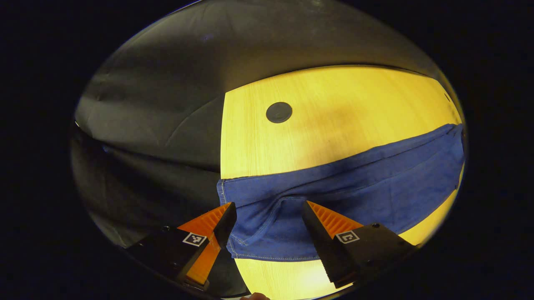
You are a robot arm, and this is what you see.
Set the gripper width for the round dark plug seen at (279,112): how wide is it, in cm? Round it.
6

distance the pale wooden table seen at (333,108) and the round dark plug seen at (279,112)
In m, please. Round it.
0.12

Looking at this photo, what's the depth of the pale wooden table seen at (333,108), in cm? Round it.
24

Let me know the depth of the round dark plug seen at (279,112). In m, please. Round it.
0.28

